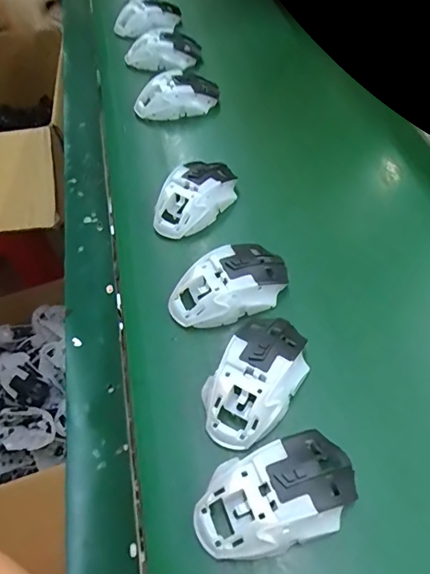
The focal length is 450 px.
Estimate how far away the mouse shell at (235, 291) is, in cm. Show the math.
Endpoints: (167, 307), (284, 262)
Physical size: about 11.8 cm
Apparent size = sqrt((284 - 167)^2 + (307 - 262)^2) = 125 px
Depth = focal length * physical size / apparent size = 450 * 11.8 / 125 = 42.5 cm
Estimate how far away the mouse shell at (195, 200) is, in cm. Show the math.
Endpoints: (157, 200), (236, 200)
Physical size: about 8.7 cm
Apparent size = 236 - 157 = 79 px
Depth = focal length * physical size / apparent size = 450 * 8.7 / 79 = 49.6 cm
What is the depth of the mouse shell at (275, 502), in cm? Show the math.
Endpoints: (194, 531), (353, 468)
Physical size: about 11.9 cm
Apparent size = sqrt((353 - 194)^2 + (531 - 468)^2) = 171 px
Depth = focal length * physical size / apparent size = 450 * 11.9 / 171 = 31.3 cm
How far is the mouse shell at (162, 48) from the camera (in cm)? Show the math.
Endpoints: (125, 55), (201, 55)
Physical size: about 11.8 cm
Apparent size = 201 - 125 = 76 px
Depth = focal length * physical size / apparent size = 450 * 11.8 / 76 = 69.9 cm
